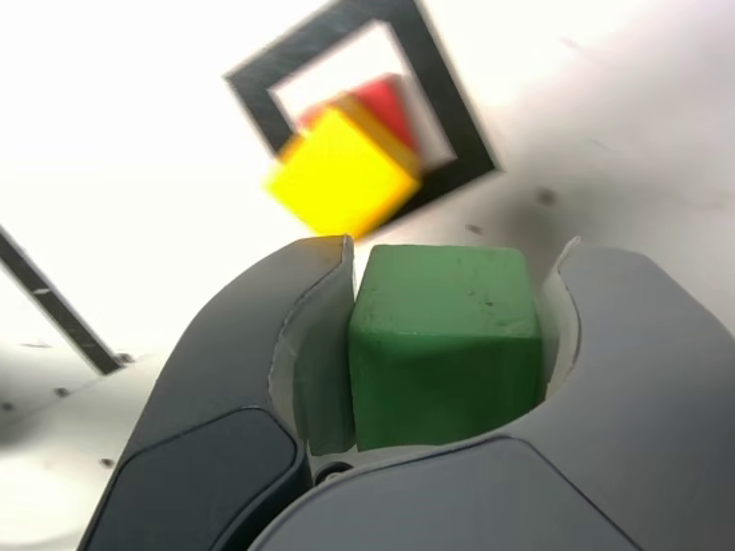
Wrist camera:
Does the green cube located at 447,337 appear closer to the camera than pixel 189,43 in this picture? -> Yes.
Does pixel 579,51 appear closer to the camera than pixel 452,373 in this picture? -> No.
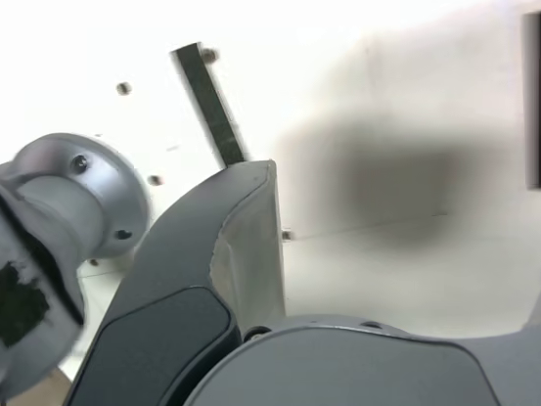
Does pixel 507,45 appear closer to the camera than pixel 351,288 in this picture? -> Yes.
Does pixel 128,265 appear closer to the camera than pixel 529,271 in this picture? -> No.
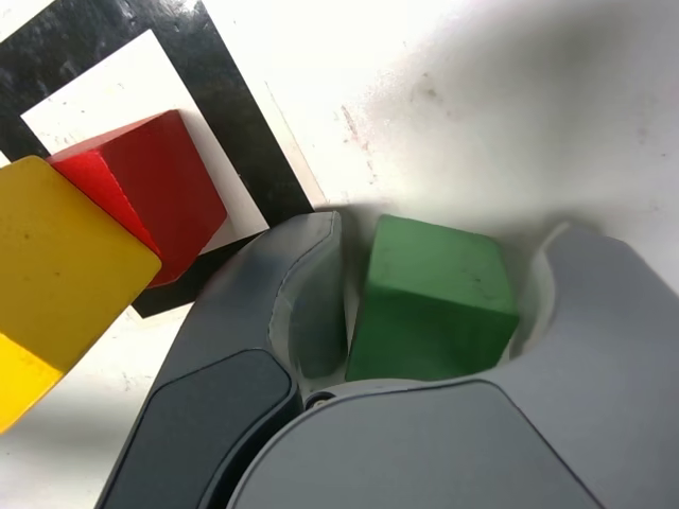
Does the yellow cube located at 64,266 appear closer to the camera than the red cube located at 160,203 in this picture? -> Yes.
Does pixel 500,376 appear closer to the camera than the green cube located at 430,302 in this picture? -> Yes.
